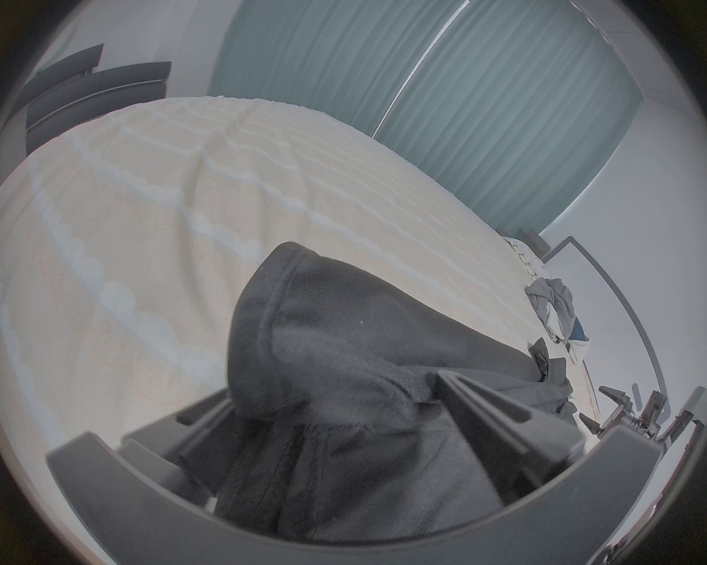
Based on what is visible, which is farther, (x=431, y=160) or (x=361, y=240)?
(x=431, y=160)

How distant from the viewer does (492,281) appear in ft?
1.146

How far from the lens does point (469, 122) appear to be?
96.7 cm

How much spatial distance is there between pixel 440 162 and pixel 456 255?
1.341 metres

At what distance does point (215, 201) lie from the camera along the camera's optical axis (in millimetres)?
127

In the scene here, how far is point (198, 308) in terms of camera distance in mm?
82

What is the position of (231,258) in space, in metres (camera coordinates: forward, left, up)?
(0.108, 0.077, 0.015)

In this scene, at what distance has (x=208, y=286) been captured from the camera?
9.1 centimetres

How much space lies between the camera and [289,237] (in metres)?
0.144

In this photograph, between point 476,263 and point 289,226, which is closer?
point 289,226

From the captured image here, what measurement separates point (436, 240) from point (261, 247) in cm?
27.9

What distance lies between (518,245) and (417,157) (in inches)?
39.16

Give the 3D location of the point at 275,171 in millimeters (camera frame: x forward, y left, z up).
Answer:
(196, 91, 131)

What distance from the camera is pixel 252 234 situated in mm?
126

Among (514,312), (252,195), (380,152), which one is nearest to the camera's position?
(252,195)

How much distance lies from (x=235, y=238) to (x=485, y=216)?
187.3cm

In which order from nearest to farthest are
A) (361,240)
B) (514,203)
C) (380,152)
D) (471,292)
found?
1. (361,240)
2. (471,292)
3. (380,152)
4. (514,203)

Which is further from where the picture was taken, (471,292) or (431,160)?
(431,160)

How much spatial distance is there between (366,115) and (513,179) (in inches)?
49.58

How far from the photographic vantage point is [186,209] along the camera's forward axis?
0.358 feet

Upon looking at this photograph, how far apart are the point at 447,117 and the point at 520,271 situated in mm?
1149

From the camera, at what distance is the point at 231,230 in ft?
0.390

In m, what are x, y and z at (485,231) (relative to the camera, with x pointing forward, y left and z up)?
(0.772, -0.622, 0.241)
